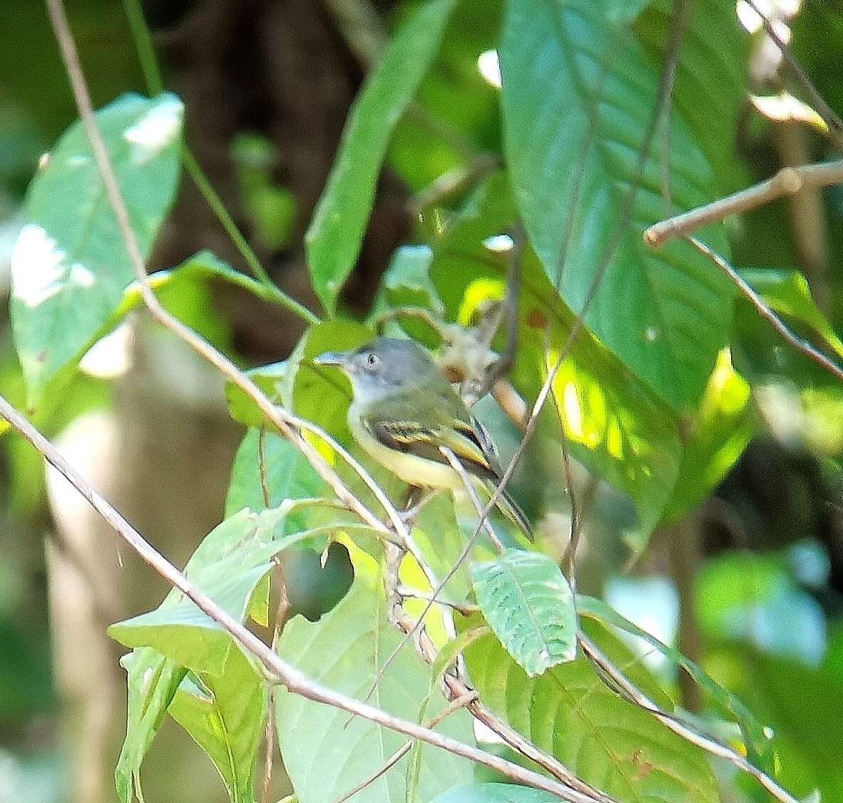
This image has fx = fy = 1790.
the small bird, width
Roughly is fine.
Roughly 5 centimetres.

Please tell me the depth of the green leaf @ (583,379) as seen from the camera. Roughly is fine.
About 72 centimetres.

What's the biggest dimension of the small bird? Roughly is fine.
Maybe 12 centimetres.

